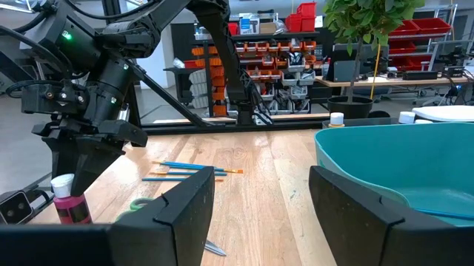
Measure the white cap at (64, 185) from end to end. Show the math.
Physical size ≈ 3.0 cm
Endpoints: (61, 175), (68, 196)
Apparent size = √((68 - 61)² + (196 - 175)²) = 22 px
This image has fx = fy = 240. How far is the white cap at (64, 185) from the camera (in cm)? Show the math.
Depth = focal length · physical size / apparent size = 240 · 3.0 / 22 = 32.7 cm
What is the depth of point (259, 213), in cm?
37.7
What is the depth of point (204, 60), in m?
2.572
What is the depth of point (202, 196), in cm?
8.3
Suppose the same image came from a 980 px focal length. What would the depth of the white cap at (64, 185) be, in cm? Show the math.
Depth = focal length · physical size / apparent size = 980 · 3.0 / 22 = 133.6 cm
